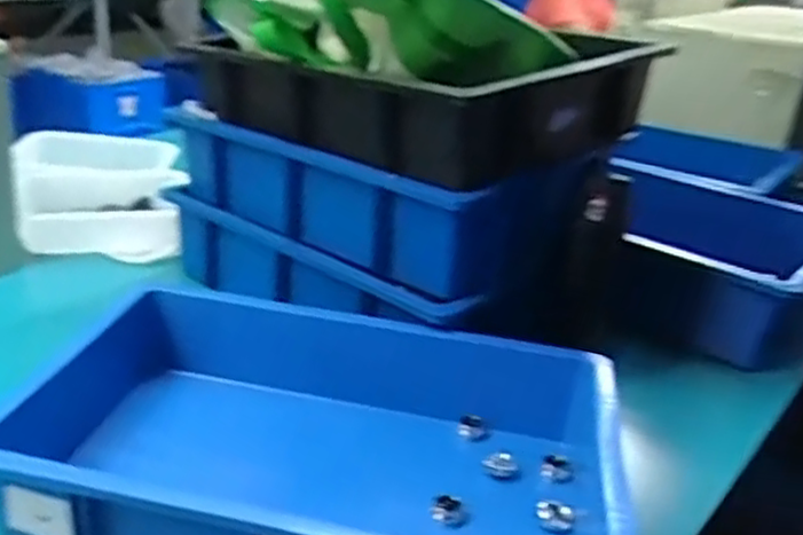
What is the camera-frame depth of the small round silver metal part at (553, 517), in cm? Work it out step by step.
Edge pixels: (535, 516), (576, 516)
Actual size across the line of sight ~ 3.1 cm
Apparent size = 576 - 535 = 41 px
Focal length ~ 800 px
Distance from the camera = focal length * actual size / apparent size = 800 * 3.1 / 41 = 60.5 cm
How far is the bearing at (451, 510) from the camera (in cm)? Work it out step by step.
Edge pixels: (430, 512), (468, 512)
Actual size across the line of sight ~ 2.9 cm
Apparent size = 468 - 430 = 38 px
Distance from the camera = focal length * actual size / apparent size = 800 * 2.9 / 38 = 61.1 cm
